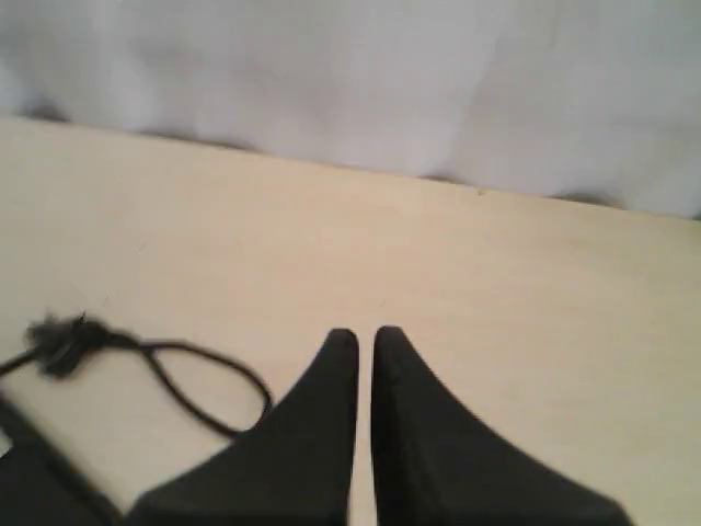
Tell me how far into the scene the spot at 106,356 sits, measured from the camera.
420 millimeters

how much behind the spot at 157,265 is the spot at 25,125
71 millimeters

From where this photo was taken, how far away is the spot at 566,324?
489 millimeters

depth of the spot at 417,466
65 millimeters

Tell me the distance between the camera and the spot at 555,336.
480 millimeters

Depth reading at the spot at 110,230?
485 millimeters

